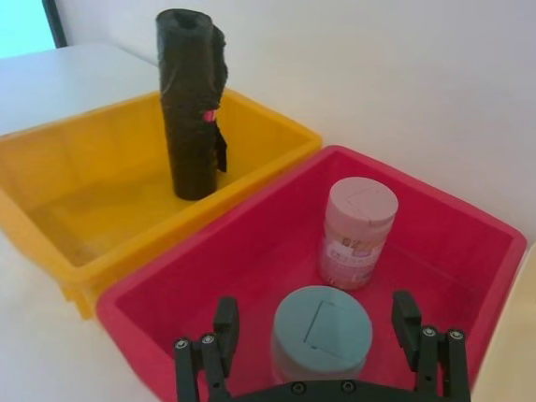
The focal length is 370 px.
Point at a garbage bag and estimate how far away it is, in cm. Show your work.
Position in the image: (194, 74)
Edges: (162, 106), (219, 102)
Size in pixels = sqrt((219 - 162)^2 + (106 - 102)^2) = 57 px
True size: about 4.5 cm
Distance from the camera = focal length * true size / size in pixels = 370 * 4.5 / 57 = 29.2 cm
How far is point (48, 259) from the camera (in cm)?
21.0
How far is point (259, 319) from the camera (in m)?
0.27
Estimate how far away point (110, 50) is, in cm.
59.9
